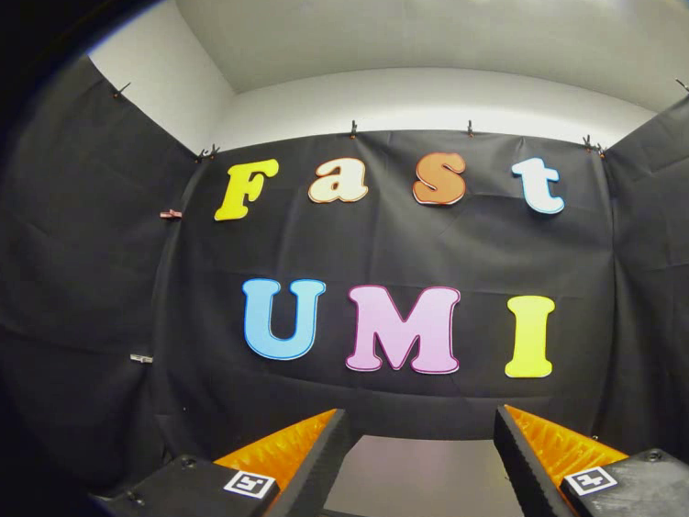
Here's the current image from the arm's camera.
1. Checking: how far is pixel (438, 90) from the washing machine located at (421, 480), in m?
Roughly 2.531 m in a straight line.
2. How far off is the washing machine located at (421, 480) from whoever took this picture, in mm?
Looks like 280 mm.
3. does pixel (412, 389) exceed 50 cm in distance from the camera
Yes.
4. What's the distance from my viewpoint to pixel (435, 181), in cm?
104.4 cm from the camera.
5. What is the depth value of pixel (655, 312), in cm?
I'd estimate 47.4 cm.
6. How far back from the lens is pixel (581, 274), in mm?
Roughly 747 mm from the viewpoint.
